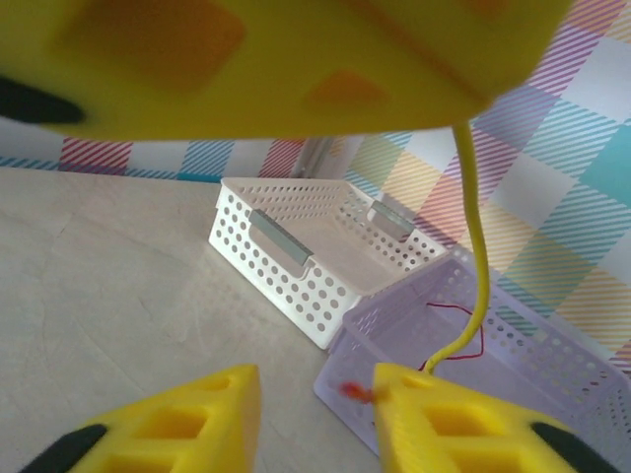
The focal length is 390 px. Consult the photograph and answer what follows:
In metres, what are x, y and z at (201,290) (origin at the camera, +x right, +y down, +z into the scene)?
(-0.108, 0.052, 0.382)

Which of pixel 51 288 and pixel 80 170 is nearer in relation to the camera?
pixel 51 288

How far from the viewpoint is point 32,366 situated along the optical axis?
0.805 feet

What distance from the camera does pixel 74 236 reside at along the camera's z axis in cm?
36.5

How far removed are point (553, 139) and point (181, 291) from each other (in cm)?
55.4

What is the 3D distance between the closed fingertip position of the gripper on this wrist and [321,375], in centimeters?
24.4

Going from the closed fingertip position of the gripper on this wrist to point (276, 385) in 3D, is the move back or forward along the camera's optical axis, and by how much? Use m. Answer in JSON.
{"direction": "forward", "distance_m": 0.228}

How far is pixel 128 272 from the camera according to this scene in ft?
1.172

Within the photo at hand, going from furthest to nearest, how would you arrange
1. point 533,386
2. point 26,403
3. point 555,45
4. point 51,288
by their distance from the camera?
point 555,45
point 533,386
point 51,288
point 26,403

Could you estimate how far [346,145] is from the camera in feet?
2.583

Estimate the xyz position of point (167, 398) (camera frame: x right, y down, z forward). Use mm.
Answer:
(-27, 31, 74)

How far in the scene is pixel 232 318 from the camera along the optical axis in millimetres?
366

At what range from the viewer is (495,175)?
617 mm

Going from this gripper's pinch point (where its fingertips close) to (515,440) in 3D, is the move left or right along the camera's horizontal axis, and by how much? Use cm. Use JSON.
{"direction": "right", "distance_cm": 3.0}

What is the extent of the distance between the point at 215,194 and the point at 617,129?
56.8 cm

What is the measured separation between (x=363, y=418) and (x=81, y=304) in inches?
9.43

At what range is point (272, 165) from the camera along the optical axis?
0.774 m

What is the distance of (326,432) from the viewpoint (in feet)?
0.993

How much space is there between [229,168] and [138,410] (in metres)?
0.660

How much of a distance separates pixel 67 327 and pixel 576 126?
2.153ft

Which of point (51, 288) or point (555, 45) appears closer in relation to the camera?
point (51, 288)

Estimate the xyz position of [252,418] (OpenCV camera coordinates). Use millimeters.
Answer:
(-12, 38, 80)

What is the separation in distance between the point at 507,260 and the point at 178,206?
0.501m

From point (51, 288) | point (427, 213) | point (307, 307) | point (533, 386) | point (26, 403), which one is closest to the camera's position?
point (26, 403)

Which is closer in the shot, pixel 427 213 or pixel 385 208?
pixel 385 208

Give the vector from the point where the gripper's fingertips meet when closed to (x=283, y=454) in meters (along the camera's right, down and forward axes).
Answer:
(-0.021, 0.117, 0.178)

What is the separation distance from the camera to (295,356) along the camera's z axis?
36.1cm
